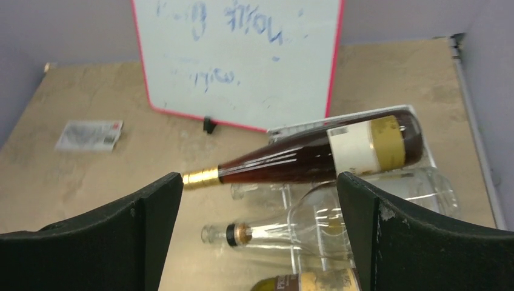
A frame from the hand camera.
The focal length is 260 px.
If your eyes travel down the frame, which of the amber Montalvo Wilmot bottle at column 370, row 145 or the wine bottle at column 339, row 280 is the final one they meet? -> the wine bottle
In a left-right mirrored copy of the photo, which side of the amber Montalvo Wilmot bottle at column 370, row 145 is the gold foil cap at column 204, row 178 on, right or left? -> right
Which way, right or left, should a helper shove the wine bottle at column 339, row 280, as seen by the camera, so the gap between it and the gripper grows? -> right
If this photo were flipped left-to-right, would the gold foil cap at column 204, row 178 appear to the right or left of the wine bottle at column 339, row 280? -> right
